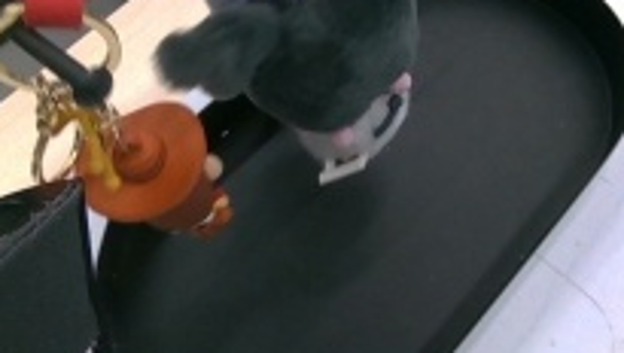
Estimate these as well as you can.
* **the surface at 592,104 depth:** 33.8 cm
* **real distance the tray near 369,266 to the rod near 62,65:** 19.7 cm
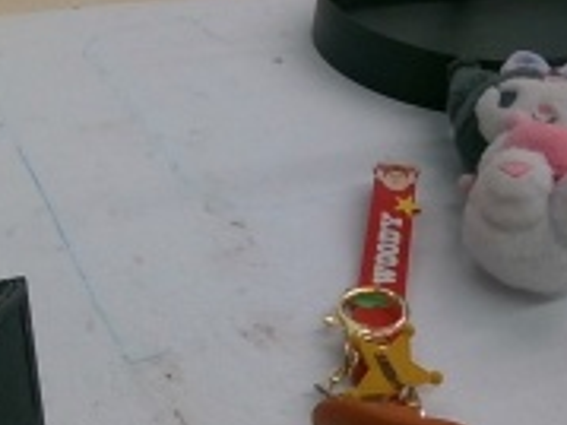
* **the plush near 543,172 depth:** 21.8 cm
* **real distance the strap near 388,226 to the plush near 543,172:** 5.9 cm
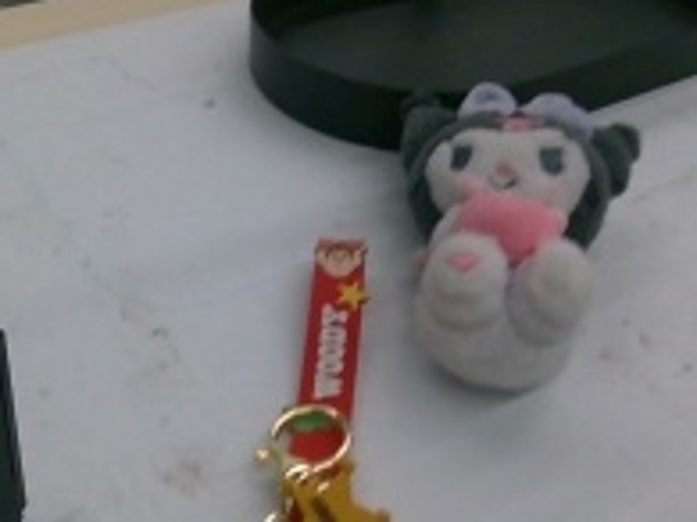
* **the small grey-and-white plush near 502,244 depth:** 22.0 cm
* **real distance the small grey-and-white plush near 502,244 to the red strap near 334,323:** 5.9 cm
